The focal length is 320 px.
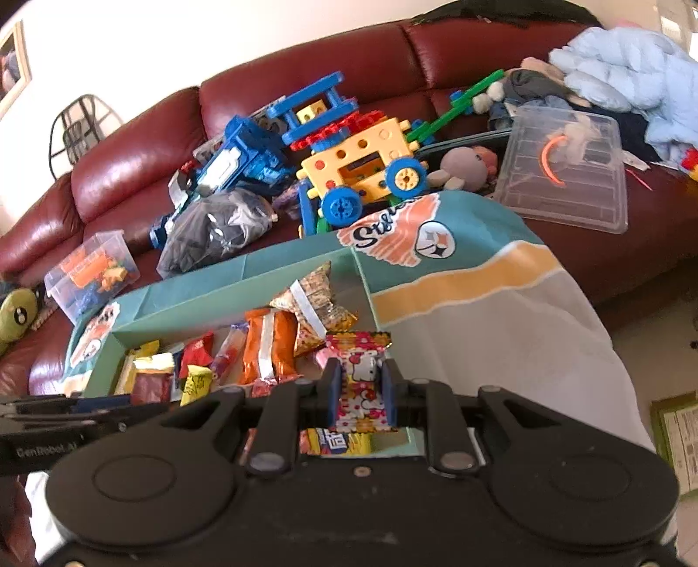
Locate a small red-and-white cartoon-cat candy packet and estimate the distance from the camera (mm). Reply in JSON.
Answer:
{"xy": [360, 384], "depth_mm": 139}

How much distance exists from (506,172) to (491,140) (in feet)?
0.41

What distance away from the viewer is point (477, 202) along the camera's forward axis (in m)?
0.39

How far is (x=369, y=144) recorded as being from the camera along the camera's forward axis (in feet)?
1.63

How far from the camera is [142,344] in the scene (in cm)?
38.1

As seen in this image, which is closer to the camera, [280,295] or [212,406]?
[212,406]

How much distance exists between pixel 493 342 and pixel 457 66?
89.7 cm

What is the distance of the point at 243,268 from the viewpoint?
0.48m

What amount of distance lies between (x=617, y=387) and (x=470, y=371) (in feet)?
0.48

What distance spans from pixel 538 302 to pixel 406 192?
0.29 metres

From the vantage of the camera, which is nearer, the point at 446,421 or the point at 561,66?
the point at 446,421

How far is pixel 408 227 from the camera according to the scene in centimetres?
43.8

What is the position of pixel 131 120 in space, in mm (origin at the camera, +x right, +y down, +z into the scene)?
(-860, -629, 866)

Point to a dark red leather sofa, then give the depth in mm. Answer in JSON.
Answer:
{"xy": [131, 162], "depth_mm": 867}

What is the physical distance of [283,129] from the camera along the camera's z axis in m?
0.81

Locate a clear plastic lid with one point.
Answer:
[567, 170]

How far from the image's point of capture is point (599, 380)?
222 millimetres

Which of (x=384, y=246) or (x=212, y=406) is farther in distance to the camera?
(x=384, y=246)

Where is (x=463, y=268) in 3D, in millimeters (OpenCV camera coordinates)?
(124, -24, 379)

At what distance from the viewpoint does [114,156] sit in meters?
0.86
